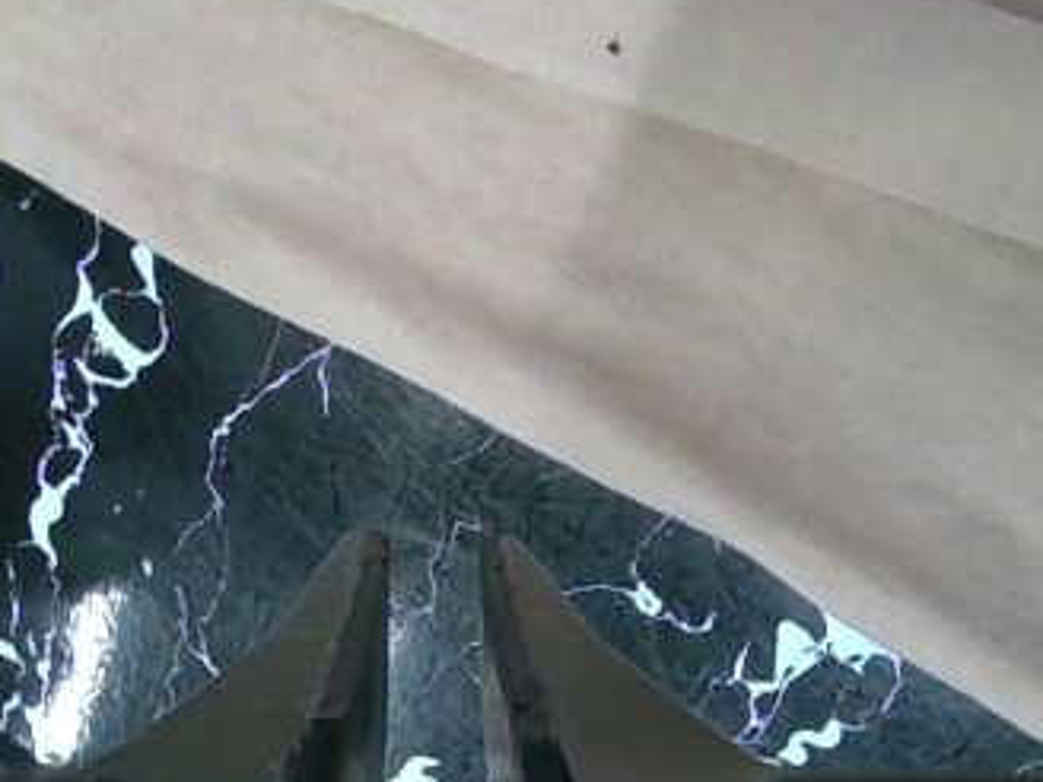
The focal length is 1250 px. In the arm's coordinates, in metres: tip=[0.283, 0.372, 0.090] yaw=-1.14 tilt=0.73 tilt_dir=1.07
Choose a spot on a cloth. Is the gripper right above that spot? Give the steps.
Cloth: at (860, 100)
Spot straight below the gripper: (634, 406)
Gap right in the image ≈ 0.033 m
Gap up in the image ≈ 0.050 m
Image right, in the arm's axes = (cos(yaw), sin(yaw)) = (cos(-1.14), sin(-1.14)) = (0.418, -0.909)
Image up, in the arm's axes = (-sin(yaw), cos(yaw)) = (0.909, 0.418)
Move = gap right * image right + gap up * image up = 0.033 * (0.418, -0.909) + 0.050 * (0.909, 0.418) = (0.059, -0.009) m
Goal = tip + move = (0.283, 0.372) + (0.059, -0.009) = (0.342, 0.363) m
Distance to move = sqrt(0.059^2 + (-0.009)^2) = 0.060 m
Lined up (within 0.02 m)? 0.060 >= 0.02, so no
